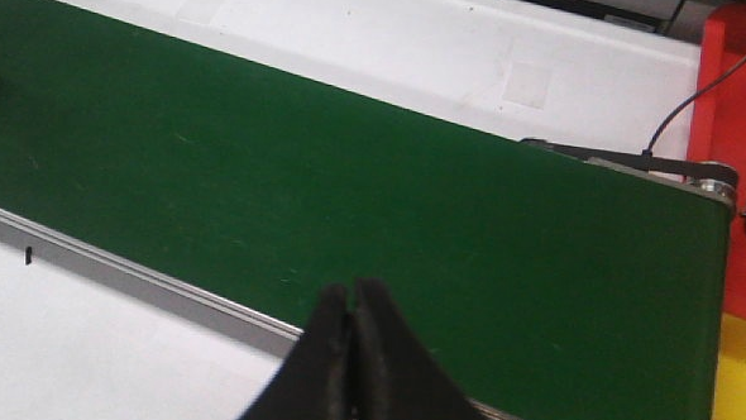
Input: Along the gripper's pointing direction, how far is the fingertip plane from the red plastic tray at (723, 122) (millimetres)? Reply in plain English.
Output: Projected onto the approach axis, the distance from the fingertips to the red plastic tray at (723, 122) comes to 331mm.
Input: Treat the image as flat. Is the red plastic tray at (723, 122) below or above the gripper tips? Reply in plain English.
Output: In the image, the red plastic tray at (723, 122) is above the gripper tips.
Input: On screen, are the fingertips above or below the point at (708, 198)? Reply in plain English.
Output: The fingertips appear below the point at (708, 198) in the image.
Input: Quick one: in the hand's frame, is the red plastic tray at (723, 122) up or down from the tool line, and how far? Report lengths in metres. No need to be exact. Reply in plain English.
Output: The up/down move of the end effector in its own frame that lines it up with the red plastic tray at (723, 122) is 0.06m down.
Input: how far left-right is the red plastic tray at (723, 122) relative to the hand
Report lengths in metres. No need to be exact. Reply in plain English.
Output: The off-center distance of the red plastic tray at (723, 122) from the gripper centerline is 0.26m to the right.
